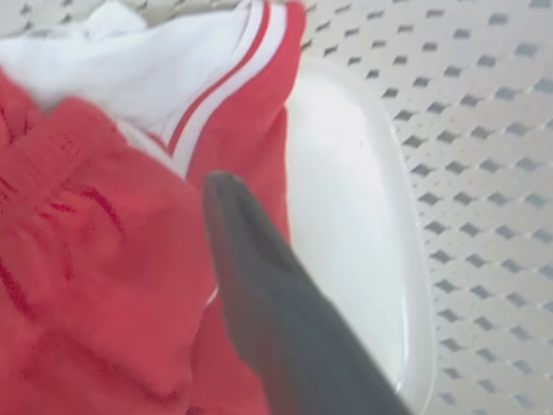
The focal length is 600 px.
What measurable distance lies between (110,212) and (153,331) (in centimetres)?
4.1

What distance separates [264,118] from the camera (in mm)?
244

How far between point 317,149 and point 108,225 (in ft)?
0.45

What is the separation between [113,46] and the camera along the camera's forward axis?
0.21 meters

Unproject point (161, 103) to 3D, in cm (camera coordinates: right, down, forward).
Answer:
(-4.3, -4.0, 22.7)

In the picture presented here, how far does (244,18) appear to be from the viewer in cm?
21.9

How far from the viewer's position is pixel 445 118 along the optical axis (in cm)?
28.1

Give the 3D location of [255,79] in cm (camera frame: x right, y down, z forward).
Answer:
(-0.8, -4.9, 23.6)

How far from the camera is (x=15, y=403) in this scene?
17.6 cm

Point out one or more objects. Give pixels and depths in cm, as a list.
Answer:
- red cloth [57, 342]: 18.3 cm

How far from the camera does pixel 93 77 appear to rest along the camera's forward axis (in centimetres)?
21.1

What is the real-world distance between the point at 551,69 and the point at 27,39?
17.8cm

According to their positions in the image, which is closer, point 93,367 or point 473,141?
point 93,367

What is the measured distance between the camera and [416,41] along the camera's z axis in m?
0.25

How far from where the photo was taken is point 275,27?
0.23 metres

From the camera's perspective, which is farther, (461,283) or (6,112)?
(461,283)

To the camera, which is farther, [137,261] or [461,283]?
[461,283]

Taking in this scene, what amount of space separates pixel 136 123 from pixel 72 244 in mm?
61
